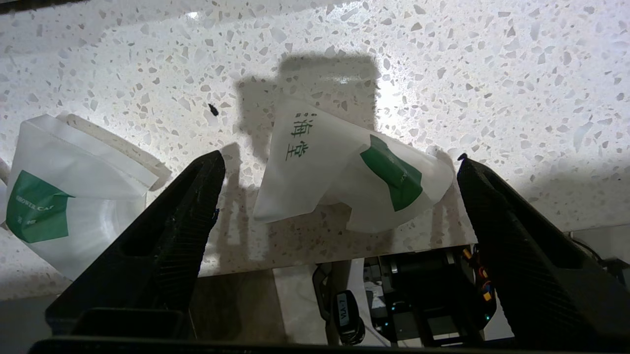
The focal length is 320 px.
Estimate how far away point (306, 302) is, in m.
1.165
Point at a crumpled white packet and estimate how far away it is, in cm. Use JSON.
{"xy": [344, 172], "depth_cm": 11.7}
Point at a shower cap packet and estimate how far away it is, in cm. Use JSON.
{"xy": [49, 206], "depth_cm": 13.3}
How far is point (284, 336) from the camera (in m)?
1.184
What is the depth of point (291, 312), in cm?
118.0
